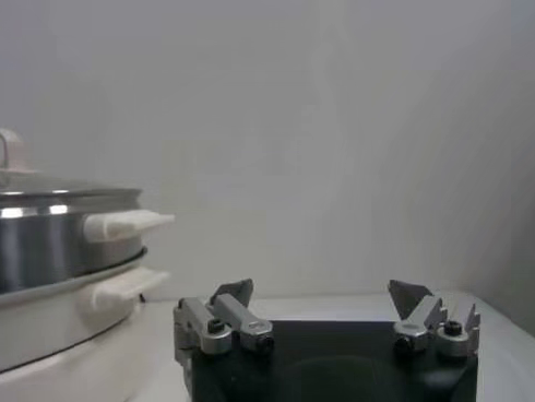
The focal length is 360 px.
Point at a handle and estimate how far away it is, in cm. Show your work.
Position in the image: (113, 292)
Edges: (81, 304), (166, 272)
Size in the image = √((166 − 81)² + (304 − 272)²) = 91 px
True size ≈ 8.4 cm
Depth = focal length × true size ÷ size in the image = 360 × 8.4 ÷ 91 = 33.2 cm
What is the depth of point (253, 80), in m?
0.674
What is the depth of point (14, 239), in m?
0.260
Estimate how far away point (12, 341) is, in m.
0.262
